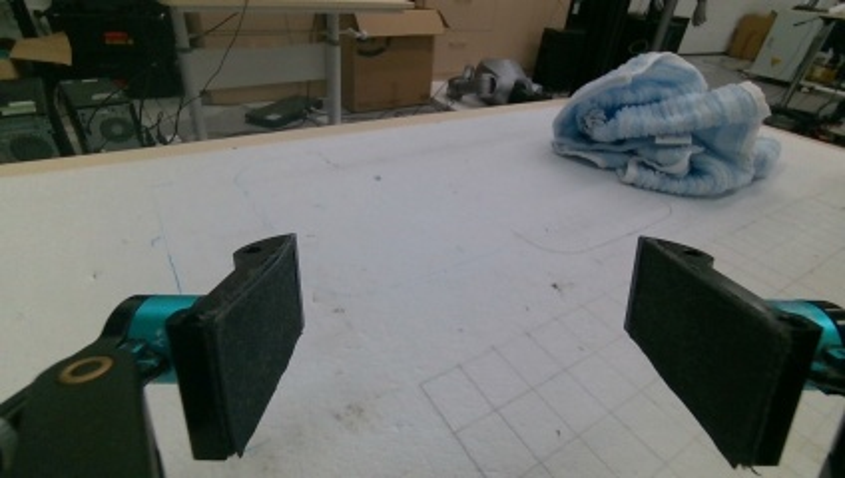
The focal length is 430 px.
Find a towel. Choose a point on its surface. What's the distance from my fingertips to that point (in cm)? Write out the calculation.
Where the fingertips would meet: at (459, 267), depth ≈ 11.4 cm
Towel: at (658, 128), depth ≈ 33.9 cm
Ahead = object depth - fingertip depth = 33.9 - 11.4 = 22.5 cm
Right of the fingertips ≈ 17.6 cm
Down from the fingertips ≈ -9.5 cm
Total distance = √(ahead² + right² + down²) = √(22.5² + 17.6² + (-9.5)²) = 30.1 cm
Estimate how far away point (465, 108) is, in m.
2.434
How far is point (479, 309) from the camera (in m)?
0.212
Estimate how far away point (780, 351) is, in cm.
5.8
